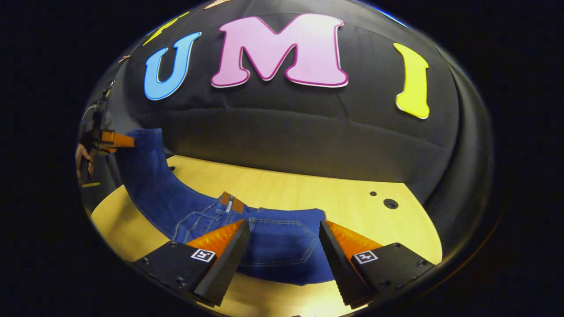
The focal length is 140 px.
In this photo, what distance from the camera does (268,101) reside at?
330mm

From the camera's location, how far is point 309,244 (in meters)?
0.203

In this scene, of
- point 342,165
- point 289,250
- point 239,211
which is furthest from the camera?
point 342,165

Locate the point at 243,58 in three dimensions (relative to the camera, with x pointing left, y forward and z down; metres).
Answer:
(0.103, 0.259, -0.302)

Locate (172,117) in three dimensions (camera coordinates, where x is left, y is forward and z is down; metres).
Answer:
(0.422, 0.393, -0.195)

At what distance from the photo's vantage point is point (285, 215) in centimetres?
27.1

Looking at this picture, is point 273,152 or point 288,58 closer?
point 288,58

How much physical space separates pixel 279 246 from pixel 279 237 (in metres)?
0.023

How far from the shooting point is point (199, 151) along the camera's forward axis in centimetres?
51.7

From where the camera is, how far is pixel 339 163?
1.395 ft

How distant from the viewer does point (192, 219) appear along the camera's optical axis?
22.3 centimetres

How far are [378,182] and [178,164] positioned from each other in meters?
0.845

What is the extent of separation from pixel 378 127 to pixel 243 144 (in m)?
0.420

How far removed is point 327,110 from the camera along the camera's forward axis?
0.321 m

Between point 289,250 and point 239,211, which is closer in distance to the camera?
point 289,250

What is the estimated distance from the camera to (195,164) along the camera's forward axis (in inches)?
21.10

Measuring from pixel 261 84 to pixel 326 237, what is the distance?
1.210ft

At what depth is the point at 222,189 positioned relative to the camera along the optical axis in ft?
1.330

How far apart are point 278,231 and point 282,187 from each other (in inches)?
8.39

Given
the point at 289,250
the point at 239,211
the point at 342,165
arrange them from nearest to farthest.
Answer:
1. the point at 289,250
2. the point at 239,211
3. the point at 342,165

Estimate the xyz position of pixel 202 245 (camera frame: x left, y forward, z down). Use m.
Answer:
(0.063, 0.079, 0.074)

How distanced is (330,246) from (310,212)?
0.645 ft

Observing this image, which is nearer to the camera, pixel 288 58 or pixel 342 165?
pixel 288 58
